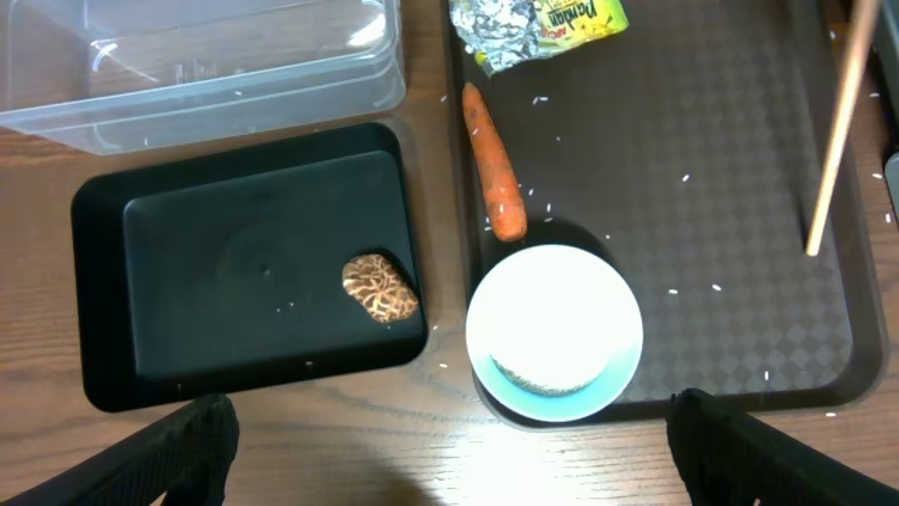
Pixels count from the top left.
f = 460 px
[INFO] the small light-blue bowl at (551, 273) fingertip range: 0.250 meters
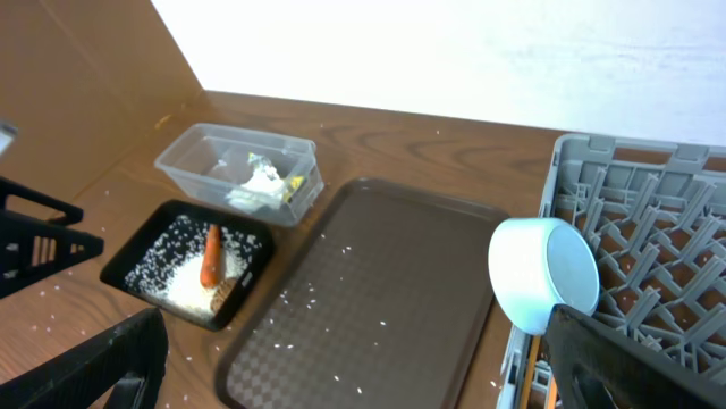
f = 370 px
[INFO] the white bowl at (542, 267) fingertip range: 0.281 meters
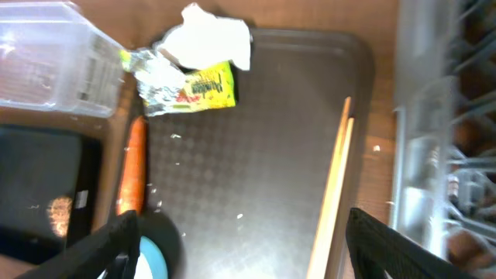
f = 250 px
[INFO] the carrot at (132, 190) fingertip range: 0.268 meters
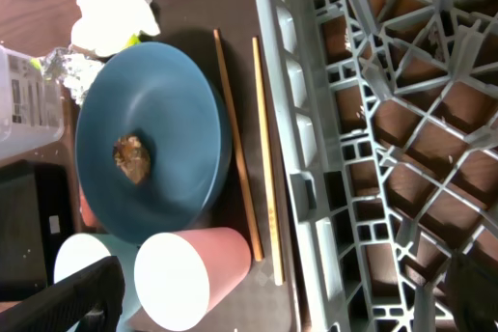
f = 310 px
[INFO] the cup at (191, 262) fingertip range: 0.165 meters
